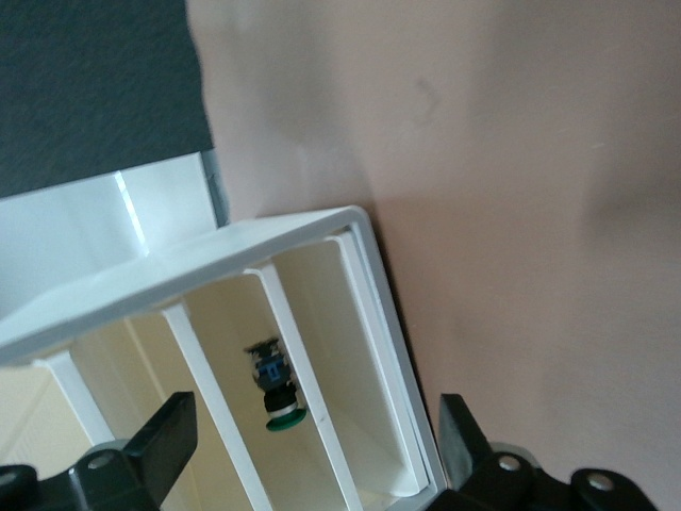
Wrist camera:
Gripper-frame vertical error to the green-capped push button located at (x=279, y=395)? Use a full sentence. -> The up/down move of the end effector in its own frame that lines it up with the green-capped push button located at (x=279, y=395) is 3.0 in down.
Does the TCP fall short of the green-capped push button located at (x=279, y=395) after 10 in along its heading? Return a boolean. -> False
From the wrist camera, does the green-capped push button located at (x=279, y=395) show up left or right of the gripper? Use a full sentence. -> In this image, the green-capped push button located at (x=279, y=395) sits on the gripper's left.
